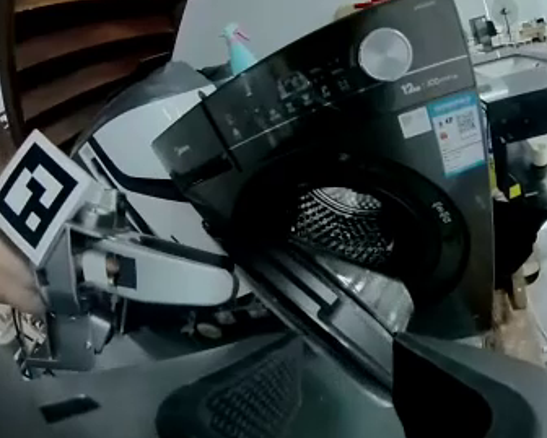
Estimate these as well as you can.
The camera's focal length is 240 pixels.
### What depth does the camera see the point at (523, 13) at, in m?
That's 2.652 m.

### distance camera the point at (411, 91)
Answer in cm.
Depth: 25.4 cm.

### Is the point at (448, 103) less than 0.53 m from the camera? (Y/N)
Y.

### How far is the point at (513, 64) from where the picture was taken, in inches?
It's about 25.6 in away.

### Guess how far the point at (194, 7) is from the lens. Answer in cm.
Approximately 147.7 cm.

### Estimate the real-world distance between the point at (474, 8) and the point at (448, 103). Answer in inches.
268.6 in or so.

